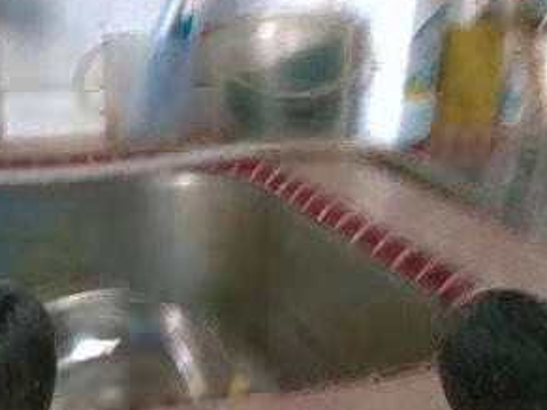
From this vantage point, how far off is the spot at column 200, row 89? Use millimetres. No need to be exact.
around 565 mm
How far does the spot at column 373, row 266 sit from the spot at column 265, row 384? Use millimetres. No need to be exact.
around 149 mm
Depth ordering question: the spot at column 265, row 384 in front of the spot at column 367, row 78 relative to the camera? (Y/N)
Y
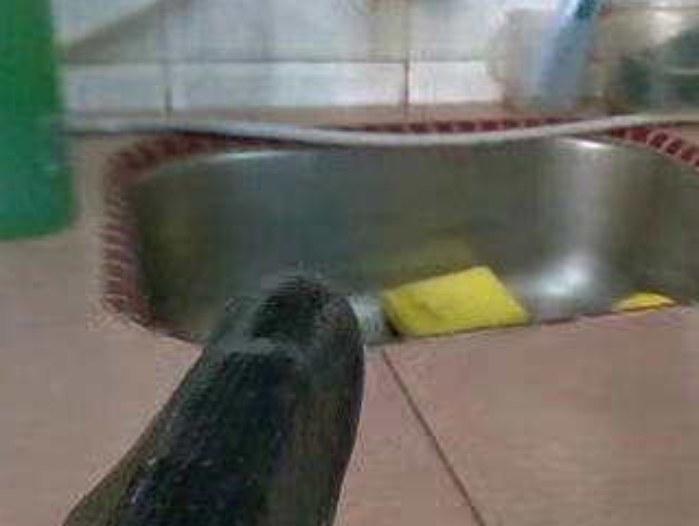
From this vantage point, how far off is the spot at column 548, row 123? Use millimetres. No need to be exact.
around 692 mm
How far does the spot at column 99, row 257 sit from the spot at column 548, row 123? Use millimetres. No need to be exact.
around 396 mm
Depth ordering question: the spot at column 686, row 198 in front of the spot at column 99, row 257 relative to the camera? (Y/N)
N
